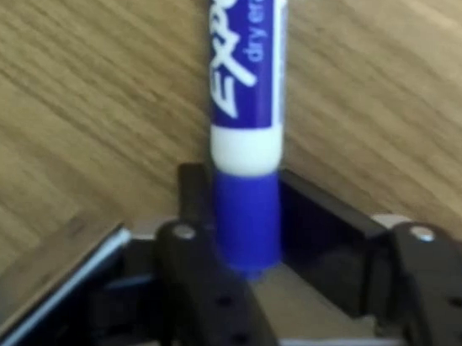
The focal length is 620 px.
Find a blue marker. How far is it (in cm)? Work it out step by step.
Position in the image: (251, 40)
Endpoints: (210, 58), (284, 58)
Size in pixels = 284 - 210 = 74 px
Actual size ≈ 1.8 cm
Depth = focal length · actual size / size in pixels = 620 · 1.8 / 74 = 15.1 cm
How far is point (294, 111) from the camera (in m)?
0.161
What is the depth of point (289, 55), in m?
0.157
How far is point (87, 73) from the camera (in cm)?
18.0
